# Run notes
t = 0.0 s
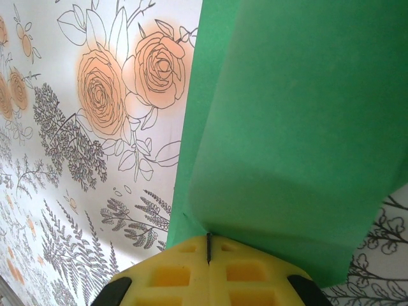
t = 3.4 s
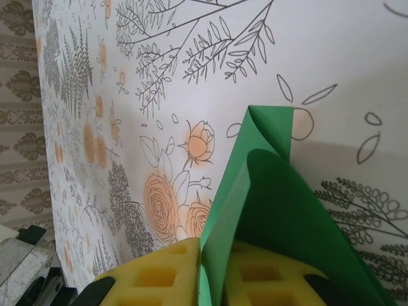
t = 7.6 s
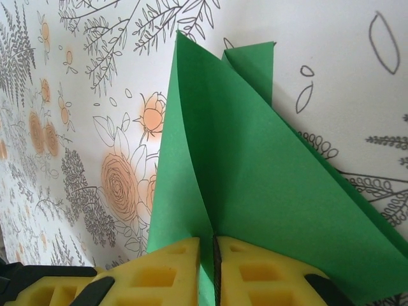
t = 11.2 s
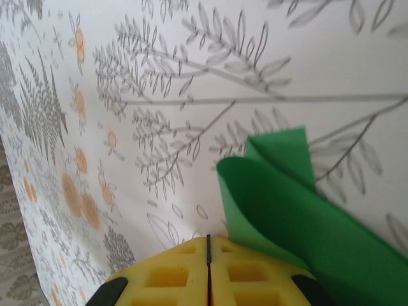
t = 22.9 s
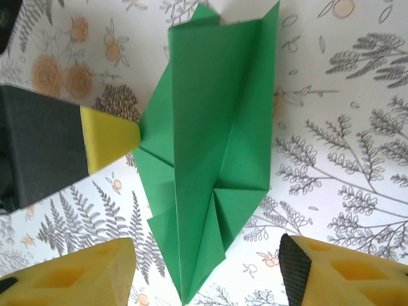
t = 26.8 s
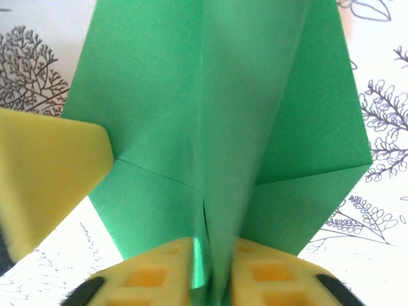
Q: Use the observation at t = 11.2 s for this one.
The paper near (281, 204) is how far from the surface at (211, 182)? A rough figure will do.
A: 3 centimeters
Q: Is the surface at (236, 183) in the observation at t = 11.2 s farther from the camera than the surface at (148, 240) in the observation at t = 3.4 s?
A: No
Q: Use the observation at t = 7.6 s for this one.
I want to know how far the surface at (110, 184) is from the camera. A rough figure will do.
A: 15 centimeters
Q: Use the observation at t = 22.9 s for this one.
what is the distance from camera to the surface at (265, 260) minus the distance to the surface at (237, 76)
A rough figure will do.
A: 3 centimeters
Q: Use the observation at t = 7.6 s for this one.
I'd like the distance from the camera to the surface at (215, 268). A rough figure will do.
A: 9 centimeters
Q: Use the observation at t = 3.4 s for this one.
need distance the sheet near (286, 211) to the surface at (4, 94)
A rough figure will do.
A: 68 centimeters
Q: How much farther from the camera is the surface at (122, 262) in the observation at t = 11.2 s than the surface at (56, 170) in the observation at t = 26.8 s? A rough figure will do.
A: 11 centimeters
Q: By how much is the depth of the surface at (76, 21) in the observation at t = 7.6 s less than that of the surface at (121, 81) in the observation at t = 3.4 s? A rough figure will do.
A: 3 centimeters
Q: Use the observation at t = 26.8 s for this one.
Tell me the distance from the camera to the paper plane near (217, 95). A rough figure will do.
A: 8 centimeters
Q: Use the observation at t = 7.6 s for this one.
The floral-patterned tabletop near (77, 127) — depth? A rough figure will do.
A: 17 centimeters
